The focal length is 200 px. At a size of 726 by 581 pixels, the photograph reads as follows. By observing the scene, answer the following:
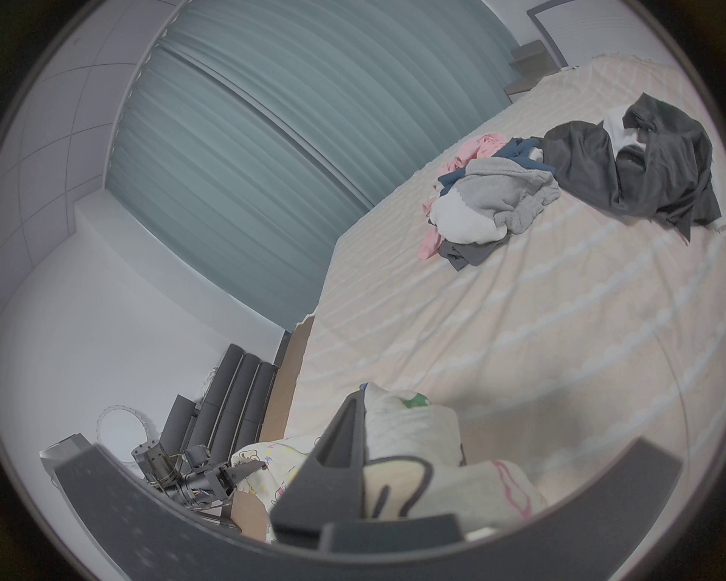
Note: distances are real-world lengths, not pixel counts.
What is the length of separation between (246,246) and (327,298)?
122.1 cm

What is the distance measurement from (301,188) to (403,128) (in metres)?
0.798

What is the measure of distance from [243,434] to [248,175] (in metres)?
2.024

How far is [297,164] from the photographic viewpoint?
1.148 metres

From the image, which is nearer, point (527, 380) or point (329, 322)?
point (527, 380)

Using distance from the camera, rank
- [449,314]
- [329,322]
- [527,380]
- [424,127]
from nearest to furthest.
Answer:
[527,380] → [449,314] → [329,322] → [424,127]

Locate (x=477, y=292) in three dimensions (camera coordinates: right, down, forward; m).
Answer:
(0.188, 0.001, 0.292)

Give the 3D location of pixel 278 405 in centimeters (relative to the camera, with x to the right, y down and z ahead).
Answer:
(-71.2, 96.5, 144.0)

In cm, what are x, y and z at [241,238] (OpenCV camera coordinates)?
(-104.5, -45.2, 148.5)

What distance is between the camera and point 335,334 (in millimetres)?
562

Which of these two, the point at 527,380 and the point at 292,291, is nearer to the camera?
the point at 527,380

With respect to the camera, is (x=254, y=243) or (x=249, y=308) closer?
(x=254, y=243)

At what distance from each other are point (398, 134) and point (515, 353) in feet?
4.454

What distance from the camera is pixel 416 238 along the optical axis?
0.546m

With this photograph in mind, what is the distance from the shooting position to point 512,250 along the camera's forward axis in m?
0.282

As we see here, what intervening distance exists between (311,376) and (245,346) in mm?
1614

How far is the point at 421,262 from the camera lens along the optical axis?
460mm

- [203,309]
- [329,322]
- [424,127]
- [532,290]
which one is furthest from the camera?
[203,309]

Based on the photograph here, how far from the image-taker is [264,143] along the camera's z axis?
103.9 centimetres

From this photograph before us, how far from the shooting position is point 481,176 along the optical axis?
1.009 feet

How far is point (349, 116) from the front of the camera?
3.149 feet

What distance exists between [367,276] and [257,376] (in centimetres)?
170.7

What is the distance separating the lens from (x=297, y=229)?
1.468m
